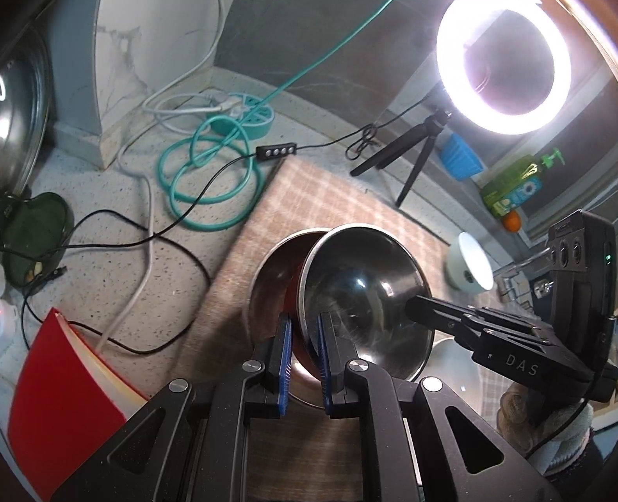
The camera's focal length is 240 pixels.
estimated 3D distance, the bigger plain steel bowl at <271, 271> to the speckled table at <114, 232> (inches) = 7.8
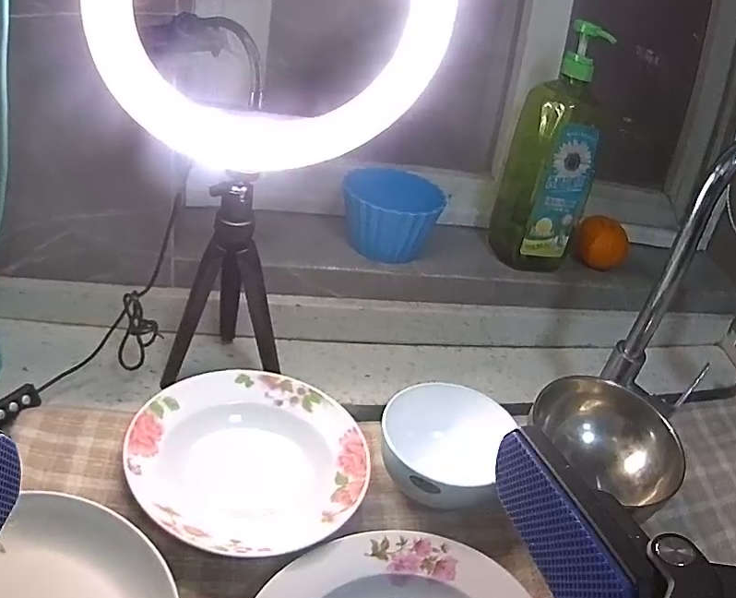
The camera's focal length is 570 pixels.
estimated 3D distance, the red-flowered plate at <248, 460> to the surface at <56, 549> (inches) = 6.4
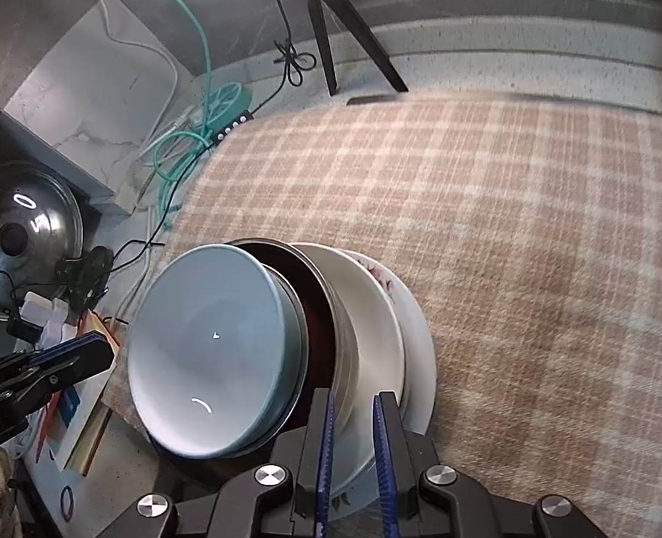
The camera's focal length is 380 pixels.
estimated 3D distance, the blue bowl at <216, 347> to the white bowl at <370, 335> (inches) = 3.6
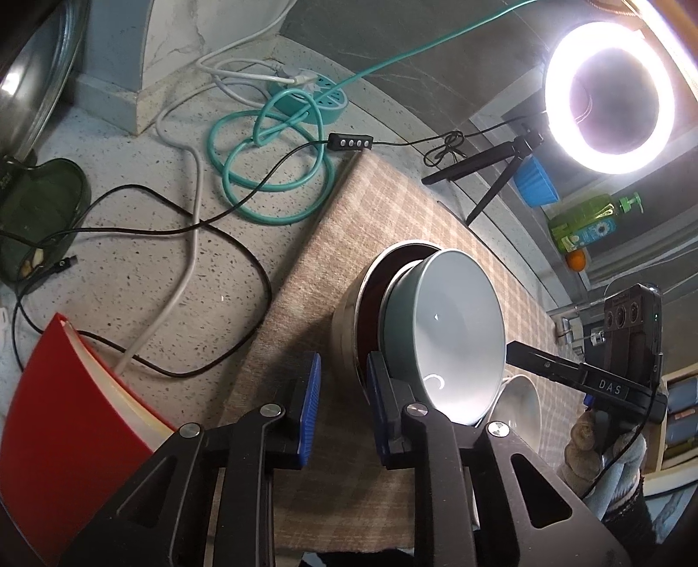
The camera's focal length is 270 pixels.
estimated 3D distance, the red bowl at <380, 284> to the steel bowl at <345, 323> (inches) = 1.2
